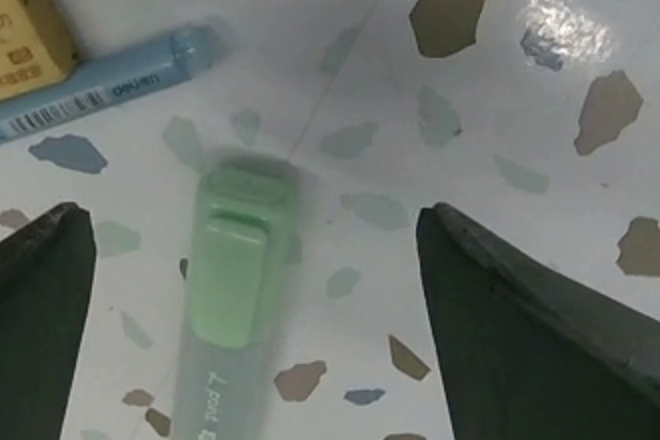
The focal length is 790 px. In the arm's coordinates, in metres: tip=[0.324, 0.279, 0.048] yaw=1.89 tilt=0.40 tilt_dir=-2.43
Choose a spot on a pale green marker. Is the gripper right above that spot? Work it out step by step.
Pale green marker: pixel (247, 205)
Spot straight below the gripper: (280, 122)
Offset right in the picture: about -0.006 m
Offset up in the picture: about -0.018 m
Picture right, in the arm's axes = (cos(yaw), sin(yaw)) = (cos(1.89), sin(1.89)) = (-0.314, 0.949)
Picture up, in the arm's axes = (-sin(yaw), cos(yaw)) = (-0.949, -0.314)
Move = offset right * picture right + offset up * picture up = -0.006 * (-0.314, 0.949) + (-0.018) * (-0.949, -0.314) = (0.019, 0.000) m
New position = tip + move = (0.324, 0.279) + (0.019, 0.000) = (0.343, 0.279) m
Length of the move = sqrt(0.019^2 + 0.000^2) = 0.019 m
Lined up (within 0.02 m)? 0.019 < 0.02, so yes
